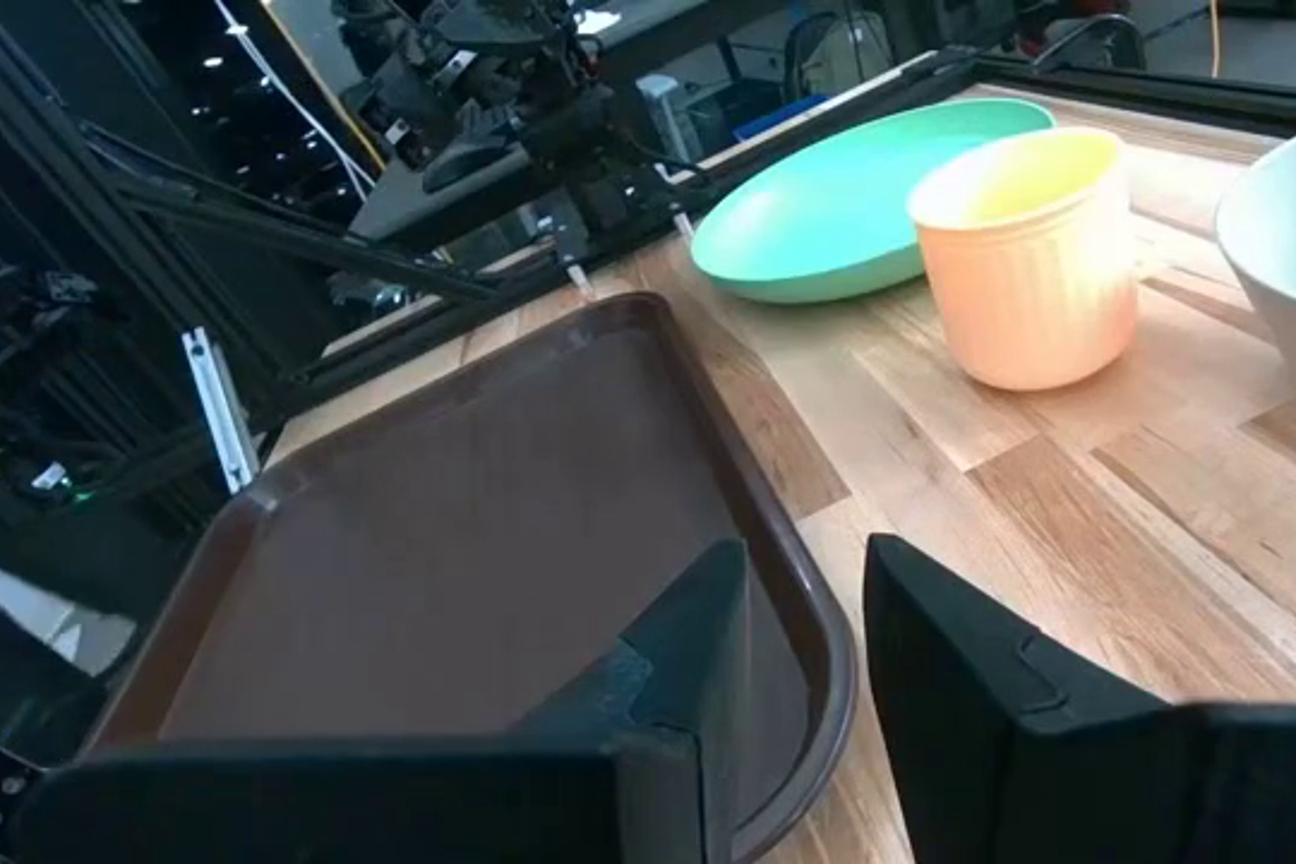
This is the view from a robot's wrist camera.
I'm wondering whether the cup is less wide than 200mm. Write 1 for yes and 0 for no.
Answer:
1
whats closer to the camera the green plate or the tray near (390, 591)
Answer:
Looks like the tray.
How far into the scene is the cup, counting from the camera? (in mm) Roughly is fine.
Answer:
309mm or so.
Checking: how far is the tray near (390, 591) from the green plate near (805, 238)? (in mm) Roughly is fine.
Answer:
Roughly 371mm in a straight line.
